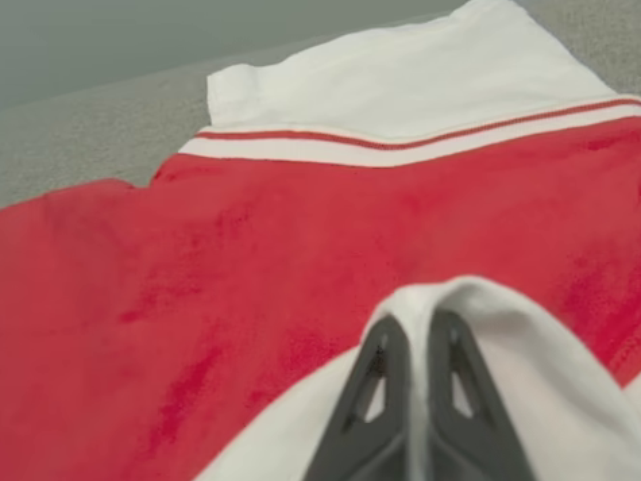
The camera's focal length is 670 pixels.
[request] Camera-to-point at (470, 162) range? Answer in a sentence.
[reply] It's about 20 cm away.
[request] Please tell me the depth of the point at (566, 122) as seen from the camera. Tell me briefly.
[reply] 19 cm or so.
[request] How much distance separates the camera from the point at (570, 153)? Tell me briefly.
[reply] Roughly 18 cm from the viewpoint.
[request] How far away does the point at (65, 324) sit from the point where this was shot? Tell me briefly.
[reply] Approximately 22 cm.
